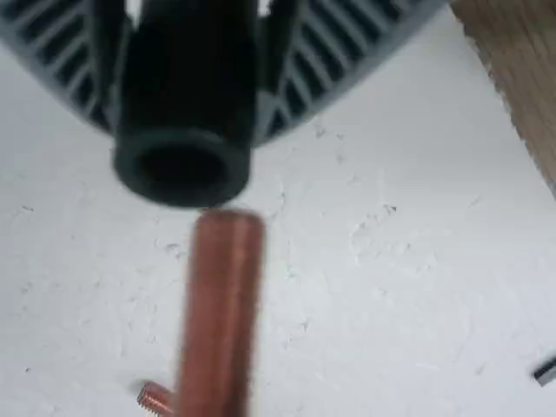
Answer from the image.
What depth does the camera see the point at (x=411, y=297) at? Reply in plain English.
Answer:
Looks like 21.7 centimetres.
The point at (x=426, y=311) to the point at (x=273, y=357), how far? Reply in plain English.
Answer:
Approximately 8.8 centimetres.
Work out how far the point at (x=60, y=395) is from the camera's viewpoint. Reply in plain English.
Answer:
Looks like 22.3 centimetres.
At what distance from the camera does the point at (x=310, y=352) appear? Reply in plain English.
Answer:
22.0 centimetres, roughly.
Quick one: depth of the point at (x=302, y=324)? Reply in plain English.
Answer:
I'd estimate 22.3 centimetres.
